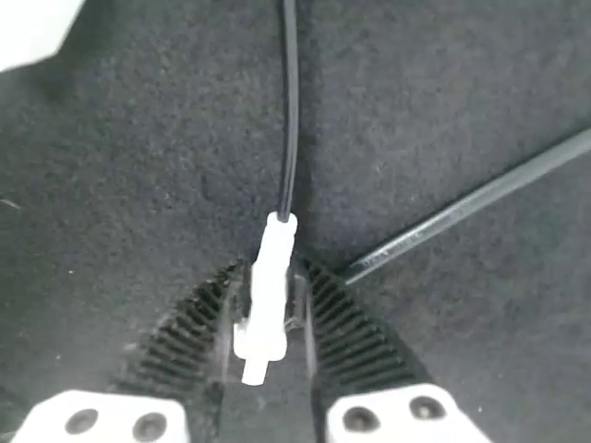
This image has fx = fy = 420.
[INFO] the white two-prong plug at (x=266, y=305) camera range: 12 cm
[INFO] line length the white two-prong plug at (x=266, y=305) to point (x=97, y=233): 5 cm
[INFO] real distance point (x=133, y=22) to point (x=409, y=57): 6 cm
